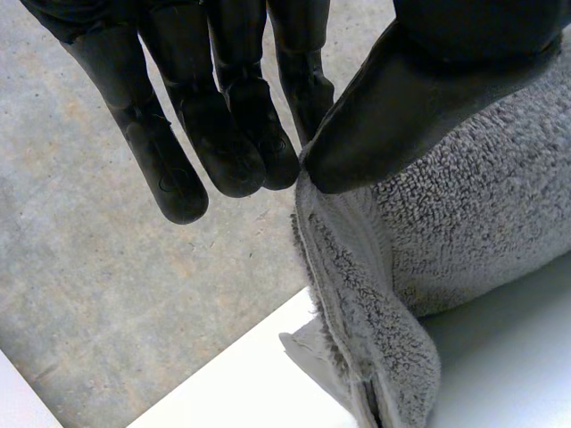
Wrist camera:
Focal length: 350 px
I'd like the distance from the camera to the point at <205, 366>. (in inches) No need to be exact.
22

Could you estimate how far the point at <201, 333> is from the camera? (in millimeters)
556

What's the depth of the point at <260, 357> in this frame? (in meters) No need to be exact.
0.46

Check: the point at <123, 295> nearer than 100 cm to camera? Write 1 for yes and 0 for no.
1

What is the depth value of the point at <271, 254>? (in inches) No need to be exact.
23

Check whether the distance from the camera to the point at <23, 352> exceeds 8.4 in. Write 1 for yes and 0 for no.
1

